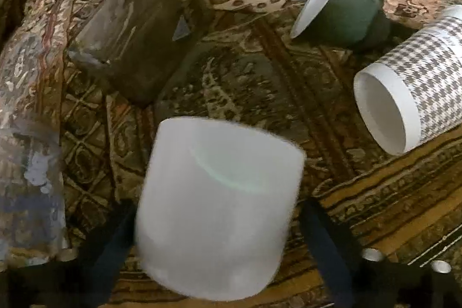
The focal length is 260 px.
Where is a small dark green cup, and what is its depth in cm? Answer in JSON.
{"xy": [342, 13], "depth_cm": 13.0}
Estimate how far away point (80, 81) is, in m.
0.212
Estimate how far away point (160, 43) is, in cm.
15.8
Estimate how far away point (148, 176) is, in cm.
10.3
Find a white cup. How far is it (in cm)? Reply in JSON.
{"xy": [220, 184], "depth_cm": 8.6}
